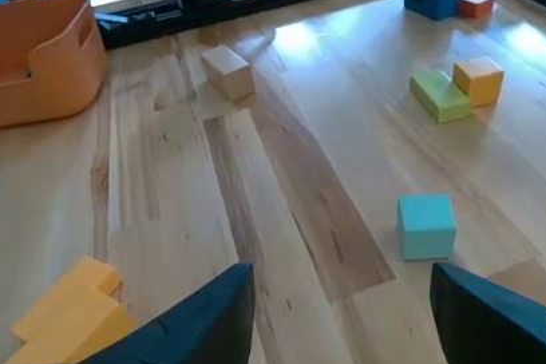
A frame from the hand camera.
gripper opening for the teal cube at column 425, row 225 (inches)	1.3
